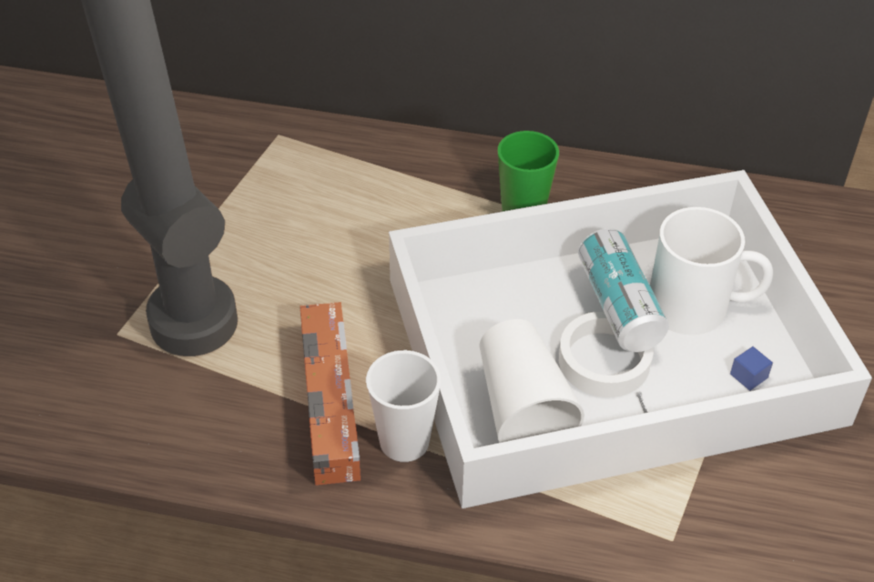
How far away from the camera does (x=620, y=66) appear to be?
5.749 feet

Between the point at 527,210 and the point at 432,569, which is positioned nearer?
the point at 527,210

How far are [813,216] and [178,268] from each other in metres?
0.720

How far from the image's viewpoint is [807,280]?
1.308 meters

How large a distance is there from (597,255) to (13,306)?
62.0 centimetres

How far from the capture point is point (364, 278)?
1405 millimetres

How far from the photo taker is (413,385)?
123.5cm

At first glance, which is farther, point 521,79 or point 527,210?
point 521,79

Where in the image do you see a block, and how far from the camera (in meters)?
[751, 367], 1.287 meters

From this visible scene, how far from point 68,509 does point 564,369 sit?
3.693 feet

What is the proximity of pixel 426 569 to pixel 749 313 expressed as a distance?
34.17 inches

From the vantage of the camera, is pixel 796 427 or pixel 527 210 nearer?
pixel 796 427

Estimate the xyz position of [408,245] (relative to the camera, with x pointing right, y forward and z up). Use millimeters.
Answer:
(-30, 1353, 48)

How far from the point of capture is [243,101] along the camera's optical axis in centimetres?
160.8

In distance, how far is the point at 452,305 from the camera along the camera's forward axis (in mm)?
1377

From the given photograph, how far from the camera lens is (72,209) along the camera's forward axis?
4.837ft

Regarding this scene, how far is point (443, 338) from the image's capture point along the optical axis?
1.345m

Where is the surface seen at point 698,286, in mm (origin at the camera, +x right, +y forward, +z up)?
(263, 1297, 4)

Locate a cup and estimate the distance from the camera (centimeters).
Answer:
(403, 388), 124.0 centimeters
